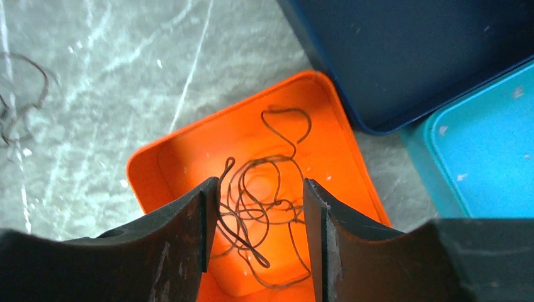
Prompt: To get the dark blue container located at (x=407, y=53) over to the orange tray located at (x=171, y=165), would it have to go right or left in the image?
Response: Left.

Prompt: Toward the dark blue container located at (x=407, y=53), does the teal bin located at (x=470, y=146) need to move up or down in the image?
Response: Up.

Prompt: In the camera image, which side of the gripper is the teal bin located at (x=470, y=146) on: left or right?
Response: Right.

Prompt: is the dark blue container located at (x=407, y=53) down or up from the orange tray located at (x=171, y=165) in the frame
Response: Up.

